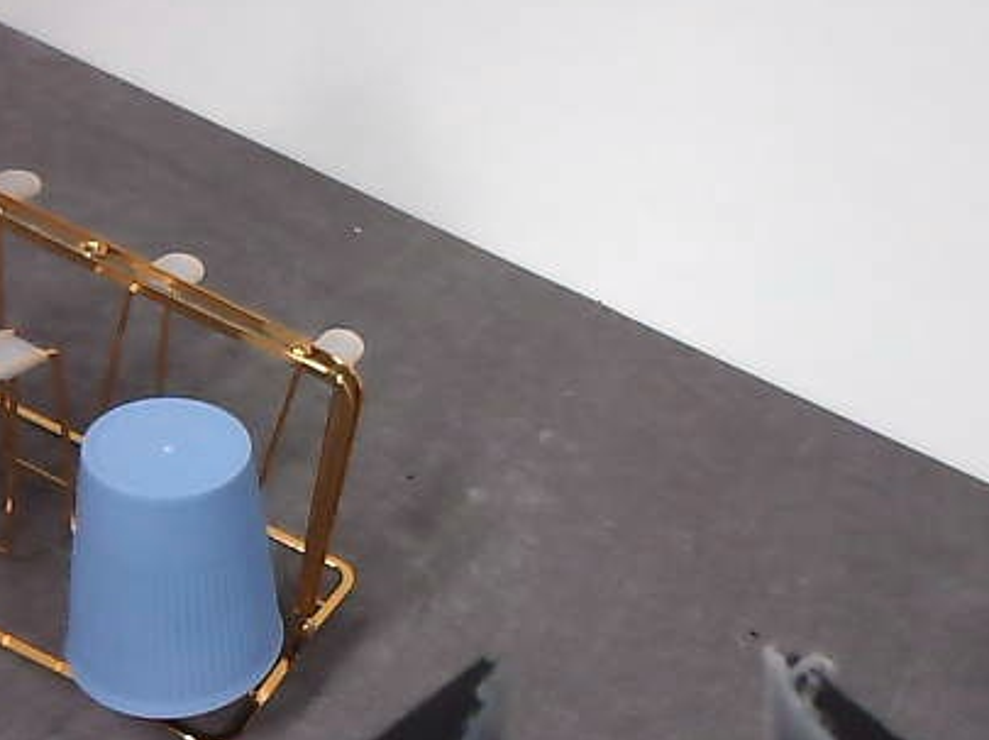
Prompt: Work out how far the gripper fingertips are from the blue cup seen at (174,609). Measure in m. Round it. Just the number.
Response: 0.32

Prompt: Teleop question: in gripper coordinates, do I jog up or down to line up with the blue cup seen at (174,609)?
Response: down

